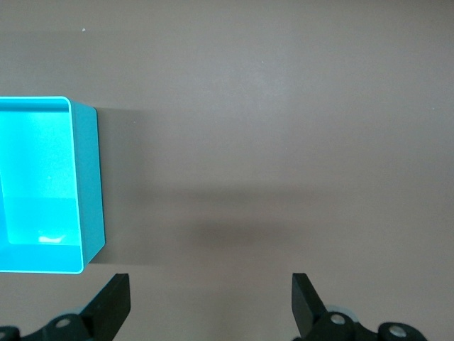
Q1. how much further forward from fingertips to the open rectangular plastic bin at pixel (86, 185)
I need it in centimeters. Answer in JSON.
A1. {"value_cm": 35.5}

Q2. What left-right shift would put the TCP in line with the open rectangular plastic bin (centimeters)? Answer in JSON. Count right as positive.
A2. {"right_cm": -26.0}

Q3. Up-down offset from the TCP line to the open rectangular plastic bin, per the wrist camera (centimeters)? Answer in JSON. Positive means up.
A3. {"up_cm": 0.8}

